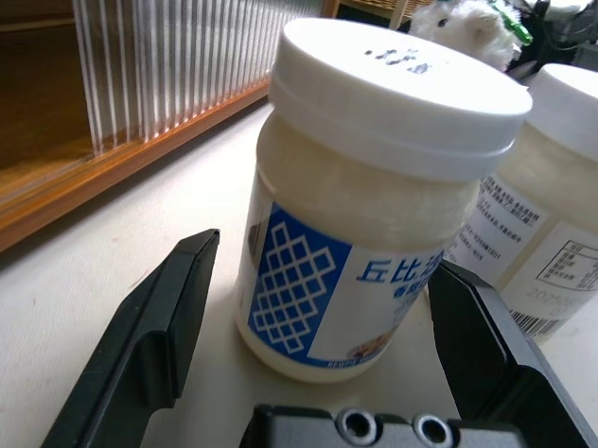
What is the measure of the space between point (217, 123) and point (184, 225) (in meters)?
0.089

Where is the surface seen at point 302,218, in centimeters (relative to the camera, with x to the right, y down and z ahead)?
(0.1, -0.1, 8.2)

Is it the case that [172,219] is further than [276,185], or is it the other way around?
[172,219]

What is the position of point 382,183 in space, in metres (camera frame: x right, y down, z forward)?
(0.016, -0.008, 0.073)

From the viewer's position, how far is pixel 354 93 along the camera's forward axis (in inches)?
2.54

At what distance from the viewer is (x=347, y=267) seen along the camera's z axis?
8.3cm

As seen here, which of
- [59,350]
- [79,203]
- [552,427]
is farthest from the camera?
[79,203]

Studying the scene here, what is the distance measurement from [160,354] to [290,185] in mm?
43

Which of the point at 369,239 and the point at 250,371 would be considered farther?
the point at 250,371

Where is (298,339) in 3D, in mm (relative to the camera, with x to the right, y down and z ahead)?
(0, 32, 101)

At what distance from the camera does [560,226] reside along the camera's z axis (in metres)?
0.107

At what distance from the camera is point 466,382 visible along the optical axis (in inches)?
3.28

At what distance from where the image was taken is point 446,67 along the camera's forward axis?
0.272 ft

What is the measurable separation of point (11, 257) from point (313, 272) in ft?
0.399

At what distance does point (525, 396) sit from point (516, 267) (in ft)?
0.197

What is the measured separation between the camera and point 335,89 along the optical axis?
6.6 cm

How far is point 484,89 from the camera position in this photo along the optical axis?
0.247ft

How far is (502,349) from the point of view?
0.236 feet

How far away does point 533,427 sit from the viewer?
0.067m

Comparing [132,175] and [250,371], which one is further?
[132,175]

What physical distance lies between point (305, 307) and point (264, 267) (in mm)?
15

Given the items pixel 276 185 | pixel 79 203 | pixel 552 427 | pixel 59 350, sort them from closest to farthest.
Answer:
1. pixel 552 427
2. pixel 276 185
3. pixel 59 350
4. pixel 79 203

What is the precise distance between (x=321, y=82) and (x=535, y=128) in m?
0.077
